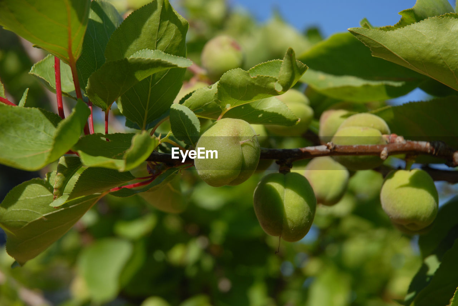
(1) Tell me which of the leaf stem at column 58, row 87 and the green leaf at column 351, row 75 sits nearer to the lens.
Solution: The leaf stem, it seems.
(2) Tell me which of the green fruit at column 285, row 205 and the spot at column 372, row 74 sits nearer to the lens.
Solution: The green fruit at column 285, row 205, it seems.
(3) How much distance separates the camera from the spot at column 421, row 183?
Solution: 28.0 centimeters or so.
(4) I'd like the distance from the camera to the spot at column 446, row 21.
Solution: Its depth is about 24.0 centimeters.
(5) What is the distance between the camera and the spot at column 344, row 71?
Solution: Approximately 34.0 centimeters.
